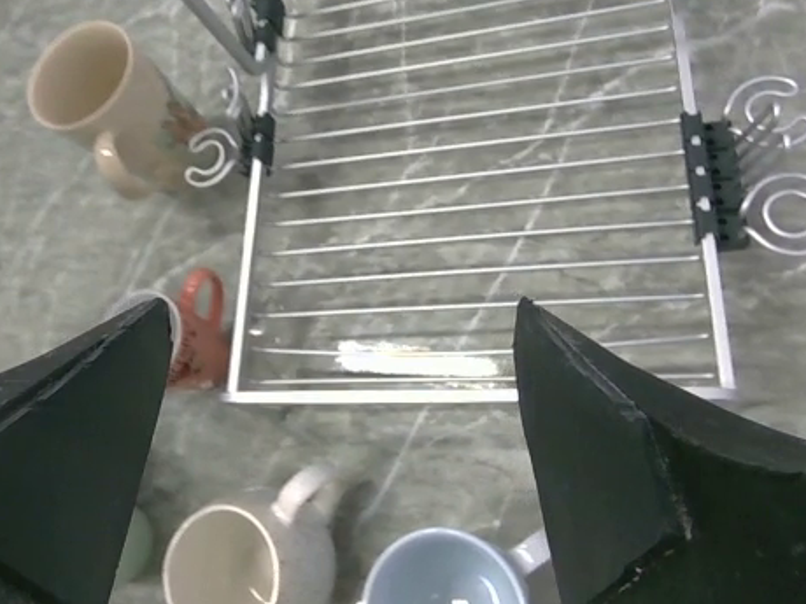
[request] To shift the view from the cream mug at [121, 95] toward the cup, should the camera pan right or left?
[reply] Right
[request] For the cream mug at [121, 95] to stay on its side of the gripper but get farther away, must it move right or left in the camera's view?
[reply] Left
[request] Which thirds line would the cup have to cross the centre of the frame to reach: right or left?
[reply] Right
[request] Treating the image as a 2D array with row 0 at the bottom, is the small reddish-brown mug at [198, 361] in a lower-numbered row than the cup?
[reply] No
[request] Going from the bottom of the image toward the top, which do you get to later: the cream mug at [121, 95] or the cup?
[reply] The cream mug
